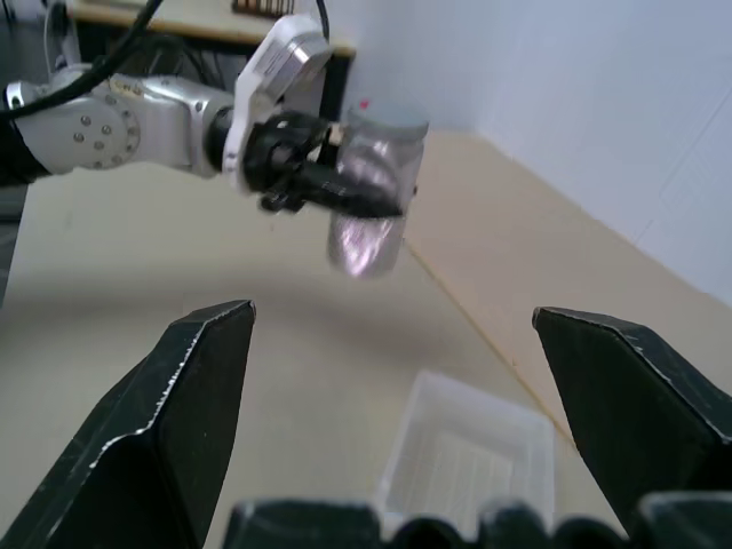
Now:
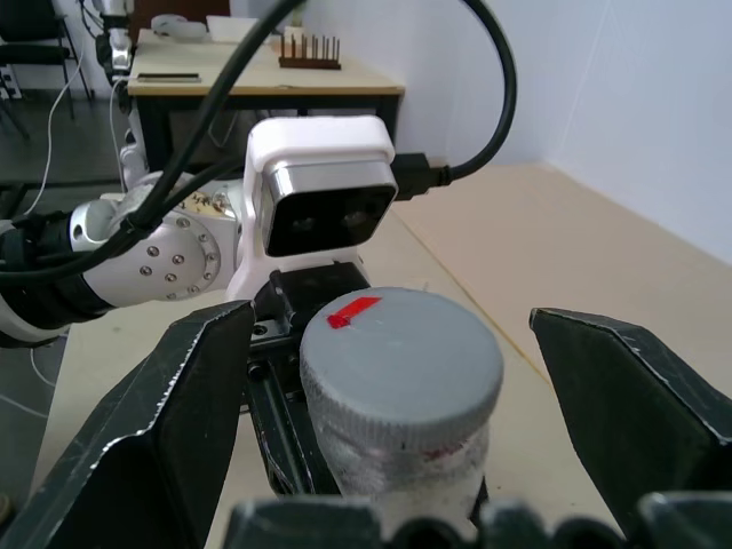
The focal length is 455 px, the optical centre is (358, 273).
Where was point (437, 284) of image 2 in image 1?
hidden
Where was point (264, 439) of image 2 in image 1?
moved
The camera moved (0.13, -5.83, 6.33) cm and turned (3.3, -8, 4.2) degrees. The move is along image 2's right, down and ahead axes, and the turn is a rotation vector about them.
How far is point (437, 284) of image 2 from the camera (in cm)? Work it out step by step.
In image 1: hidden, so can't triangulate
Depth ~ 50.0 cm
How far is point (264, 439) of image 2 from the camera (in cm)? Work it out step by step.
In image 1: it moved, so can't triangulate
Depth ~ 14.2 cm
